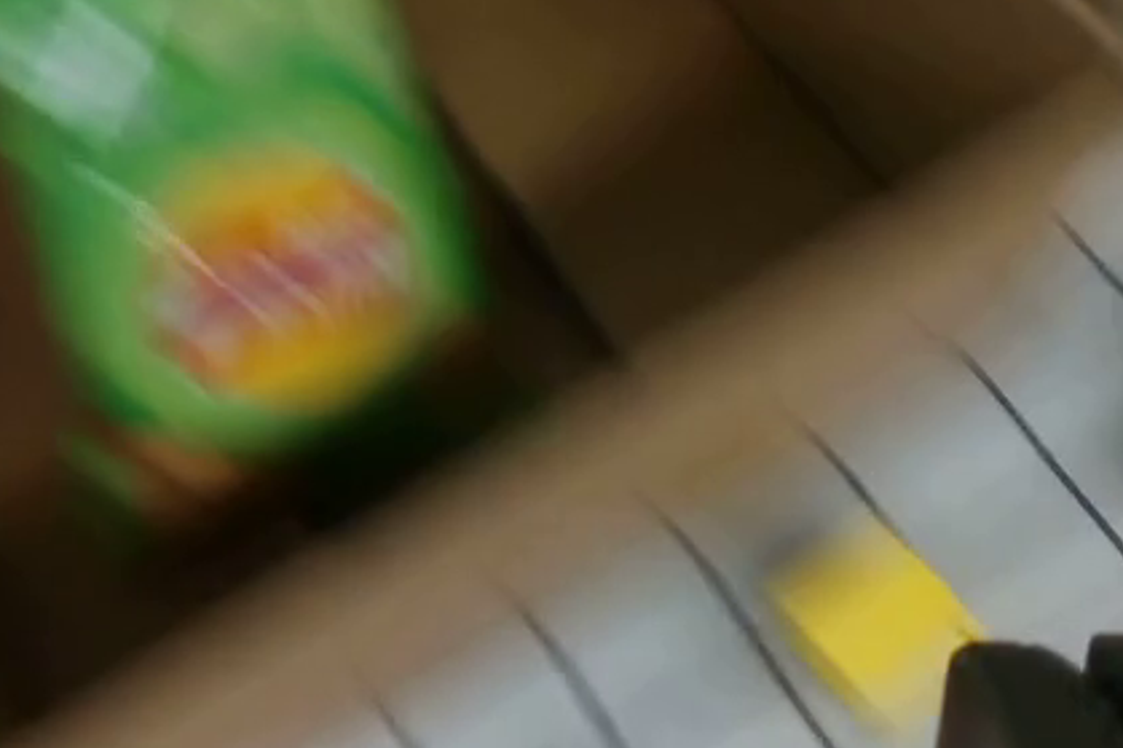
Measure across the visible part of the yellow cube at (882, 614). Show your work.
Real size ~ 4.1 cm
Opposite edges: (821, 676), (931, 566)
Size in pixels = sqrt((931 - 821)**2 + (676 - 566)**2) = 156 px
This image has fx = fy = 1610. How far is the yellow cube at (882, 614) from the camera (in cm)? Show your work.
Distance from the camera = focal length * real size / size in pixels = 1610 * 4.1 / 156 = 42.3 cm
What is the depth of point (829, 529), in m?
0.477
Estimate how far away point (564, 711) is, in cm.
46.8
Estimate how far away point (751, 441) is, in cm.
40.9
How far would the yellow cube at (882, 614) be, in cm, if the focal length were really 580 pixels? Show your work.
Distance from the camera = focal length * real size / size in pixels = 580 * 4.1 / 156 = 15.2 cm
